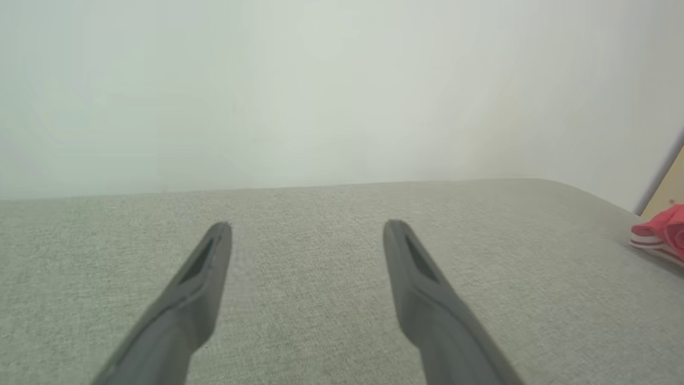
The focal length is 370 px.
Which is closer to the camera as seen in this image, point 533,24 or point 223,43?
point 223,43

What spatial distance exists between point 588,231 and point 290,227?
349 mm

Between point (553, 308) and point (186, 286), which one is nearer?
point (186, 286)

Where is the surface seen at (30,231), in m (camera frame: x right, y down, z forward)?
(-0.187, 0.023, 0.199)

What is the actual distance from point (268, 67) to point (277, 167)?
135 mm

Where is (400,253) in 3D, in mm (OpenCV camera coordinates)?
(14, 15, 93)

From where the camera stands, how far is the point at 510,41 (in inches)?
24.88

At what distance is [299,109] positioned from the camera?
1.679 ft

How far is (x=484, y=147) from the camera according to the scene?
2.306 feet

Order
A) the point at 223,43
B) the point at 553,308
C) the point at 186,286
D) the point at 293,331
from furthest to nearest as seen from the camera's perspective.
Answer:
the point at 223,43, the point at 553,308, the point at 293,331, the point at 186,286

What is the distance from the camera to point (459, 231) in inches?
13.72

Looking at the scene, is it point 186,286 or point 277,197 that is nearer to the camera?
point 186,286

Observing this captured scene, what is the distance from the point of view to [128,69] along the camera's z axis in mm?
384

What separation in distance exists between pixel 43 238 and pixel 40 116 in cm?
23.5

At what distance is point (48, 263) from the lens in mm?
177

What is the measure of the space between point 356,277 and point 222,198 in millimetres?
140

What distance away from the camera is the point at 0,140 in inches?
13.39

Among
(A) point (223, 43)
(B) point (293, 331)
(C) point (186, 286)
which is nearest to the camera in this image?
(C) point (186, 286)

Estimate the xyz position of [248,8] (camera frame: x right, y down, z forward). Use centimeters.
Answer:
(-10.7, -21.2, 42.9)

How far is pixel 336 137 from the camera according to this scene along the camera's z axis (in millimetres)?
560

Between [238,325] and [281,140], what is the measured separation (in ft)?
1.220

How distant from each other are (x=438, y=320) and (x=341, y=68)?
0.487 meters

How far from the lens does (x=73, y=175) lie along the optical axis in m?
0.390
